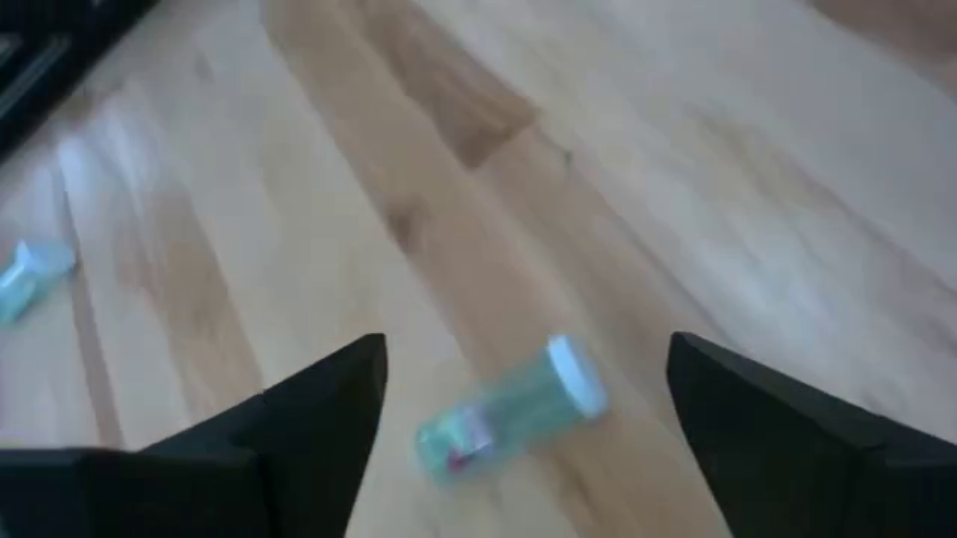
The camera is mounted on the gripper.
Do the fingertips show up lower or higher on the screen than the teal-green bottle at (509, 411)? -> The fingertips are higher in the image.
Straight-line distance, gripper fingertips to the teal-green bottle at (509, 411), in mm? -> It measures 57 mm.
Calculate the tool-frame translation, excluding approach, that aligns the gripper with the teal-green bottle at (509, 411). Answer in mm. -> Shift 3 mm to the left and 43 mm down.
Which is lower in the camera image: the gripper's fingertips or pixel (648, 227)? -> In the camera image, the gripper's fingertips appear lower than pixel (648, 227).
